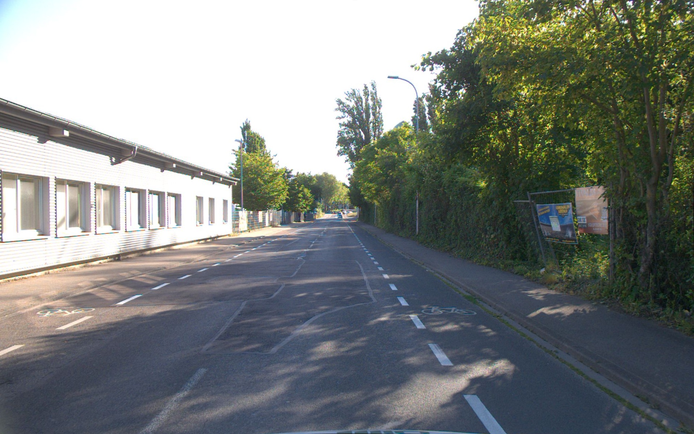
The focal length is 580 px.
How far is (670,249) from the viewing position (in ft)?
27.5

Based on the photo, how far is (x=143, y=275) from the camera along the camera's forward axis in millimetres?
16095

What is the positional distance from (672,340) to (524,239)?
9605mm

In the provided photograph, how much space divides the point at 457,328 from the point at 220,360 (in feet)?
11.3

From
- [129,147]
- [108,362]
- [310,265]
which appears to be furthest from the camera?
[129,147]

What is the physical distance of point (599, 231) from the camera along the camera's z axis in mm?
10737

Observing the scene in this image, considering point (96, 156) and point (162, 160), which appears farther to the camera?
point (162, 160)

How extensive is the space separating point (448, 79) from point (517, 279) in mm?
5171

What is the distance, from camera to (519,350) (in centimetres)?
694

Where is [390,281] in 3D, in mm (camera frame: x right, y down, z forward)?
(891, 1520, 13753)

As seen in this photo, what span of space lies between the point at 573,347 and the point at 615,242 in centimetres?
355

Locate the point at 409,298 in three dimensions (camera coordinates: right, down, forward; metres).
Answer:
(1.09, 1.53, 11.09)

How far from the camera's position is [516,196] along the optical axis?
53.1 feet

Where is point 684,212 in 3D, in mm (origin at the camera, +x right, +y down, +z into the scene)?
(4560, -9, 8023)

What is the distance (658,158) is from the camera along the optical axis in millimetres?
8556

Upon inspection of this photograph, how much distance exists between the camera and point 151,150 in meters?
21.4

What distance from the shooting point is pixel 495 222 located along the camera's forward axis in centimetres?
1724

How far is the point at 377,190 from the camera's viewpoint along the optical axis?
53.2 meters

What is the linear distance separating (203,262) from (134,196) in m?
3.69

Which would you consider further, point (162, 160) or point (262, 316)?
point (162, 160)

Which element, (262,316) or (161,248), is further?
(161,248)

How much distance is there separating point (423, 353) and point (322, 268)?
9855 millimetres

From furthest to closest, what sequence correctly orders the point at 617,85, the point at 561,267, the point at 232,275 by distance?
the point at 232,275 > the point at 561,267 > the point at 617,85
